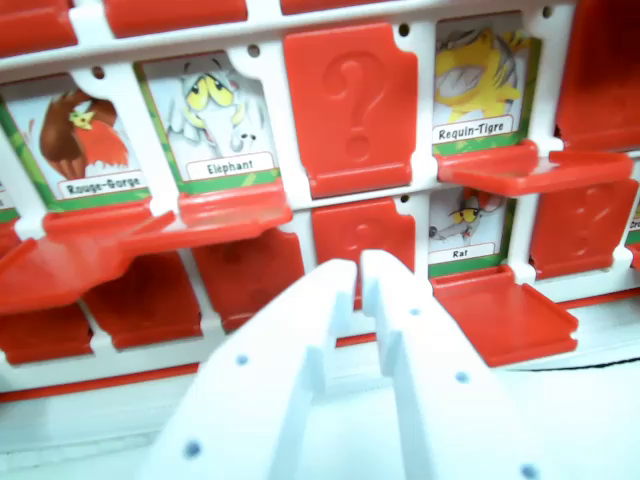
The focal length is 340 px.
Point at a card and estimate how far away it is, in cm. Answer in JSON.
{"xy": [210, 115], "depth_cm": 8.2}
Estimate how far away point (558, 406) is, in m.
0.127
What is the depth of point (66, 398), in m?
0.115
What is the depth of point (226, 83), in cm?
7.9
